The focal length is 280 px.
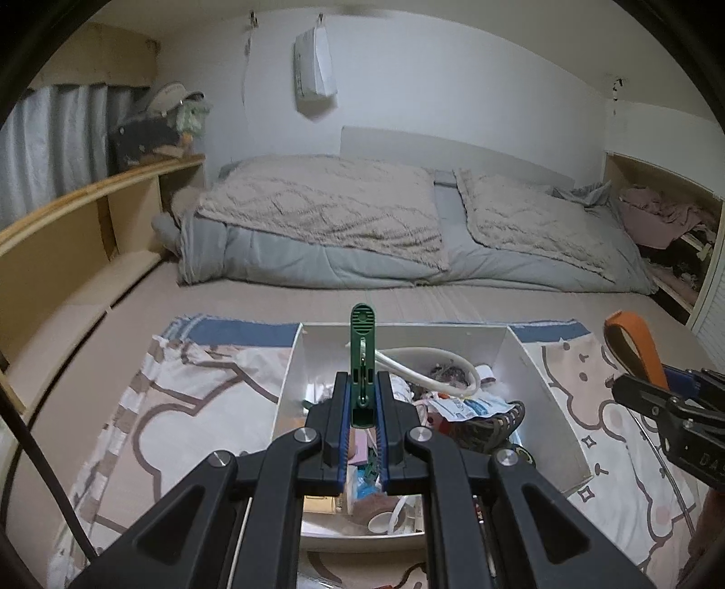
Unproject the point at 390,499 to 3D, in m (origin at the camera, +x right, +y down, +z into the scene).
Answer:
(0.028, 0.170, 0.208)

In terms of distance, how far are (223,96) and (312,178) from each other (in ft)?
1.989

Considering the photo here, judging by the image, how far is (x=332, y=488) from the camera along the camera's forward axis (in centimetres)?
6.1

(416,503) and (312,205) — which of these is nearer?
(416,503)

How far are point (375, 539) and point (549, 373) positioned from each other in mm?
462

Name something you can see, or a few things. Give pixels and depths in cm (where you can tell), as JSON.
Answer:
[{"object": "cartoon-print cloth", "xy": [181, 407], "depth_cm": 33.1}, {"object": "green clothes peg", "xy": [362, 357], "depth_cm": 11.5}, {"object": "white cable", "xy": [434, 357]}, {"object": "white box", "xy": [548, 385]}, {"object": "wooden shelf", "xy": [68, 236]}]

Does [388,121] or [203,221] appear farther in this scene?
[388,121]

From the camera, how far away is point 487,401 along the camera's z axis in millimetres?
304

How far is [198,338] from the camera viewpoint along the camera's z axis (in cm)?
45.2

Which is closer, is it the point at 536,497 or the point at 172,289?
the point at 536,497

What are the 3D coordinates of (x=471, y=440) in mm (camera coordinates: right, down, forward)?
(124, 145, 267)

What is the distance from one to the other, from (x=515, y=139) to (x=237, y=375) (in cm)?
133.1

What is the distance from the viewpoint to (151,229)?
698 mm

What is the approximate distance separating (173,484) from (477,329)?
0.465 m

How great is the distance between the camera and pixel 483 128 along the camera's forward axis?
89.7 cm

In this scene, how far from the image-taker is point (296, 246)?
67.6cm

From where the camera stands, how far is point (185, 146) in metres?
0.704

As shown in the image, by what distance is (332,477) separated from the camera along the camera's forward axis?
0.202 feet
